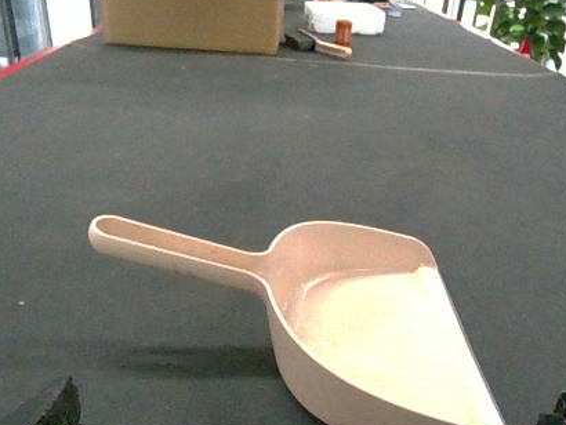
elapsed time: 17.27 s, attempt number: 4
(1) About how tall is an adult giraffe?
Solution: About 4.5 to 5.5 metres
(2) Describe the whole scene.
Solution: A pale pinkish-beige scoop with a long handle rests on a wide, dark grey surface. At the far end are a brown cardboard box, a white object and a few smaller items, with a leafy green plant off to the right.
(3) Not the pixel distance, the real one: how far is the point located at 367,330 from the spot at 123,312 in centimetres? Answer in JSON.
Solution: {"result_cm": 19.7}
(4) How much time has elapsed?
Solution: The elapsed time is 17.27 s.
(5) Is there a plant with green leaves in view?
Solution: Yes, there is a plant with green leaves in the background.
(6) Which one is farther, camera-wise: the point located at 367,330 or the spot at 76,229? Answer in JSON.
Solution: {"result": "spot at 76,229"}
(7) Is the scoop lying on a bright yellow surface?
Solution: No, the surface under the scoop is dark grey.
(8) I'd like the distance from the camera to the spot at 550,381. (in centimetres) Answer in JSON.
Solution: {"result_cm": 39.4}
